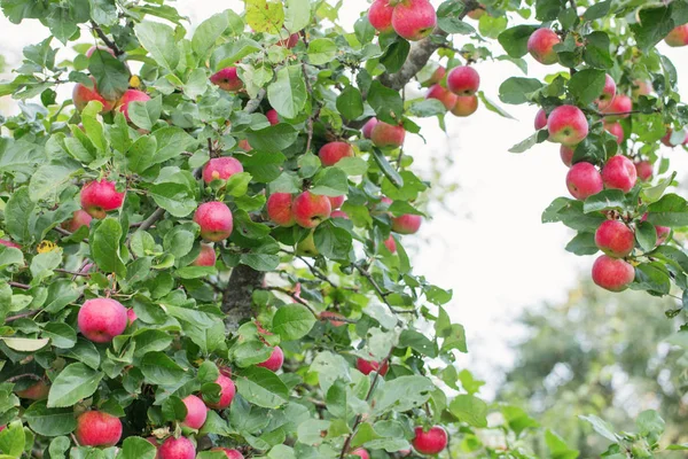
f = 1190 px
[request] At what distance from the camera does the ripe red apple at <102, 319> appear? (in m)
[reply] Roughly 1.586 m.
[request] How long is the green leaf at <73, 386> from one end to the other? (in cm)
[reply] Roughly 8.4 cm.
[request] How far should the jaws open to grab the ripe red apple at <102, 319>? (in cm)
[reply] Roughly 6.6 cm.
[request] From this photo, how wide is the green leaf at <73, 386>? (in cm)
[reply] Roughly 4.6 cm.
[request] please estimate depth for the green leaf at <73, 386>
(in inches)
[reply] Roughly 62.8 in.
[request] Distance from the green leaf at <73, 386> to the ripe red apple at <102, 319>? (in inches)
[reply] Roughly 3.9 in.
